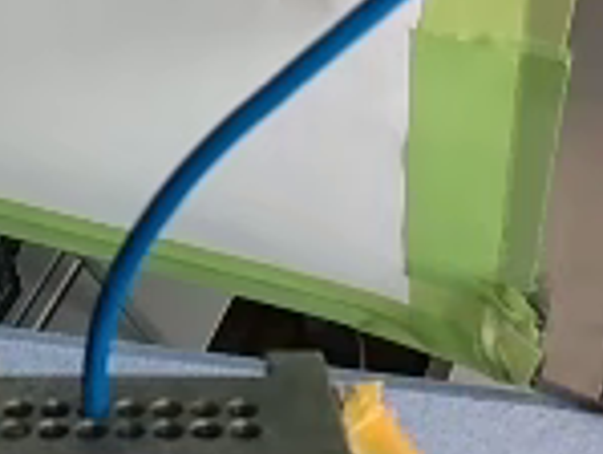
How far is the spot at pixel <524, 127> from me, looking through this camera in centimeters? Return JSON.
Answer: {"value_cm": 37.5}
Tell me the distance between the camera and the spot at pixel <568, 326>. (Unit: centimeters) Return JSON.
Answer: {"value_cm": 43.2}
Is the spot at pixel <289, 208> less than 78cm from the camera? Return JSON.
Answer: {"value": true}
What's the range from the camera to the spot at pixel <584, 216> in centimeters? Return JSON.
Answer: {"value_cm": 39.3}
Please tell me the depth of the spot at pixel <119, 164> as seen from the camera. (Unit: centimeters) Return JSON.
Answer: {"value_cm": 45.8}
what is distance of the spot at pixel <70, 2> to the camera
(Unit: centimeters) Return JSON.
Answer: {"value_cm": 41.1}
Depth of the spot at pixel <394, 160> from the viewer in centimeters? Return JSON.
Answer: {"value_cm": 40.4}
